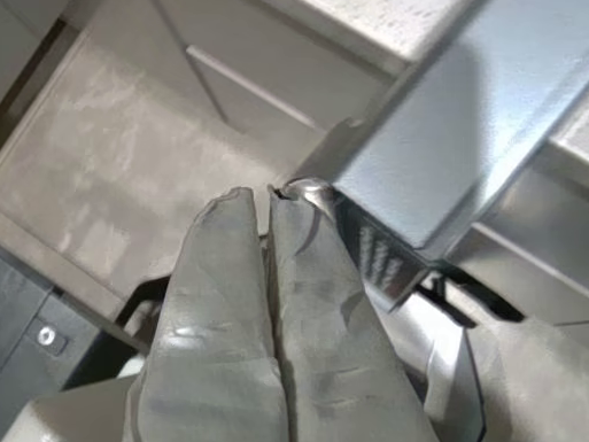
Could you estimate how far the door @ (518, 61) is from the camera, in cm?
The door @ (518, 61) sits about 14.9 centimeters away.
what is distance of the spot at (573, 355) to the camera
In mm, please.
About 1273 millimeters from the camera.
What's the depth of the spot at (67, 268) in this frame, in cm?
Roughly 140.4 centimeters from the viewpoint.
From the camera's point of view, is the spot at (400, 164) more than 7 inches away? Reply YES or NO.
NO
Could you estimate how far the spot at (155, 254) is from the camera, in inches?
It's roughly 54.4 inches from the lens.
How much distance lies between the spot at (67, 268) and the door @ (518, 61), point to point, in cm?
Looks like 135.2 centimeters.
